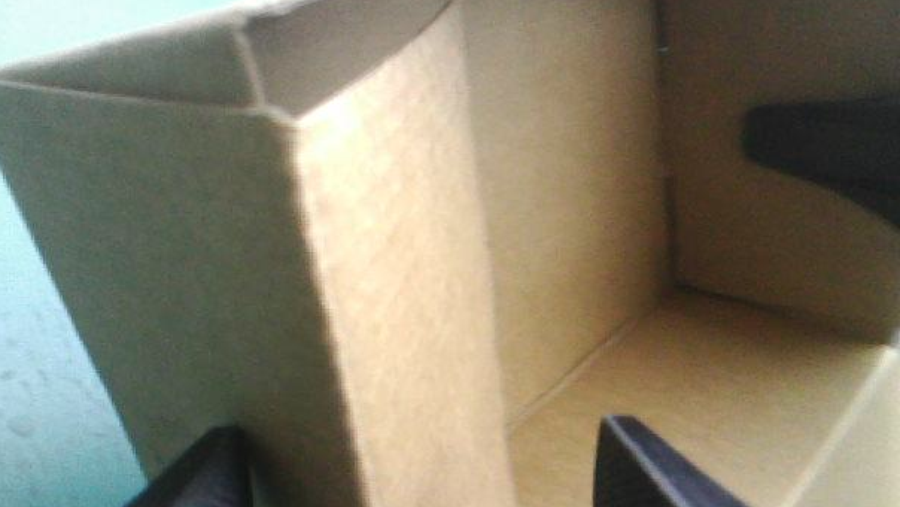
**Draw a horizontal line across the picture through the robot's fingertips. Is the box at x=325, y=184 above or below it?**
above

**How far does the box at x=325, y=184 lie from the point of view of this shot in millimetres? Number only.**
87

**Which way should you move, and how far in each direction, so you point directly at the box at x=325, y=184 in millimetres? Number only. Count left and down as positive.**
+13, -52

